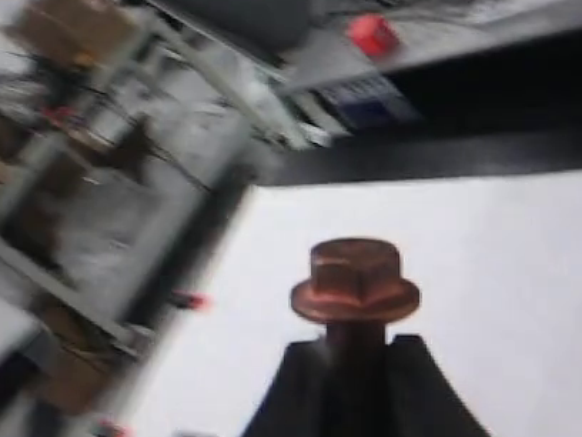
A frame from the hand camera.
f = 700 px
Of the point at x=56, y=239 and the copper bolt at pixel x=354, y=282, the one in front from the camera's view is the copper bolt at pixel x=354, y=282.
Out of the point at x=384, y=386 and the point at x=153, y=284, closest to the camera is the point at x=384, y=386.
The camera is separated from the point at x=27, y=182 by 2.23 metres.
Of the two, the point at x=89, y=183 and the point at x=47, y=132, the farther is the point at x=89, y=183.
The depth at the point at x=287, y=416 is 0.09 metres.
